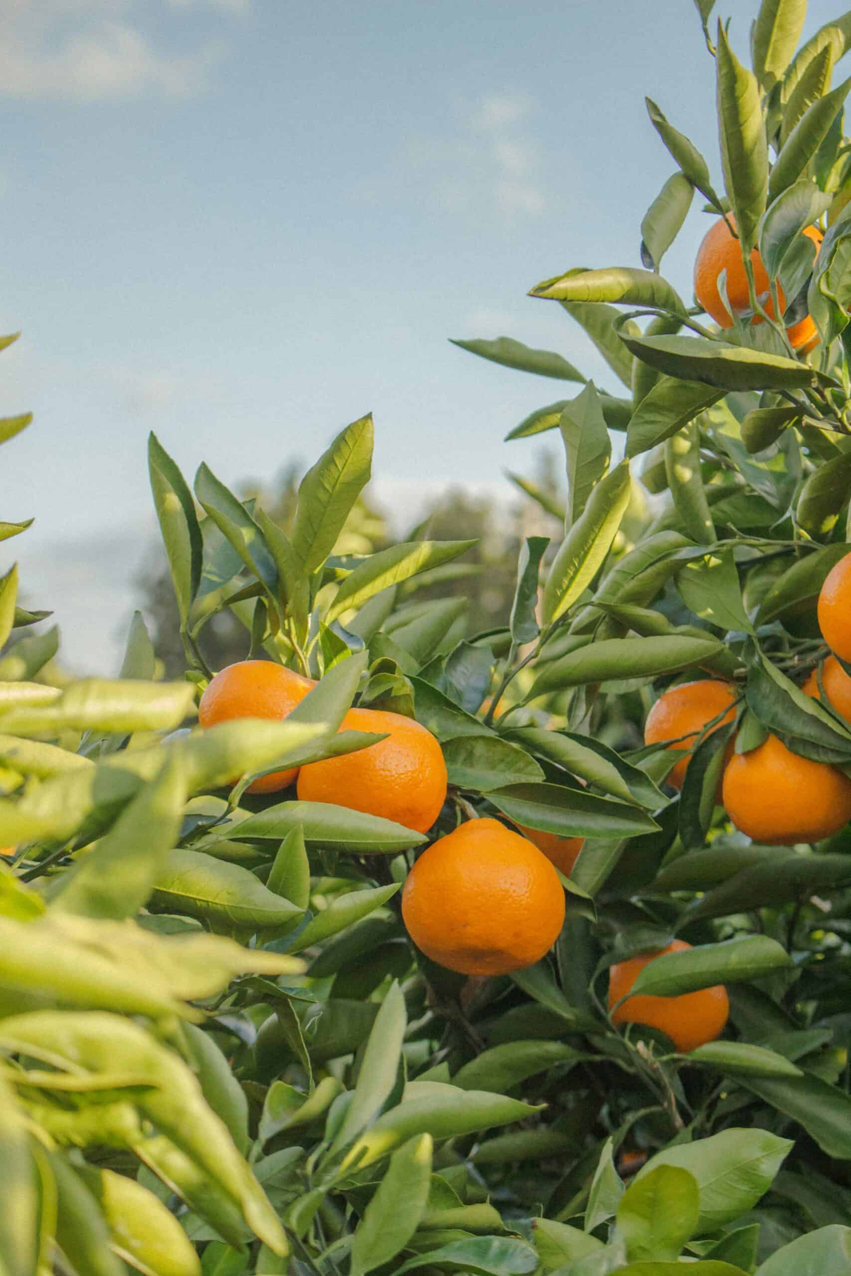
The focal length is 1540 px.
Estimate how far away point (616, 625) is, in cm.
75.0
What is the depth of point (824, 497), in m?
0.73
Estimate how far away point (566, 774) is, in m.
0.71
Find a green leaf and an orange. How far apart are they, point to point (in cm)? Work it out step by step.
Green leaf: at (742, 140), depth ≈ 64.6 cm
Orange: at (484, 901), depth ≈ 65.9 cm
Difference in the image plane ≈ 33.9 cm
Depth difference = 65.9 - 64.6 = 1.3 cm
Straight-line distance = √(difference in the image plane² + depth difference²) = √(33.9² + 1.3²) = 33.9 cm
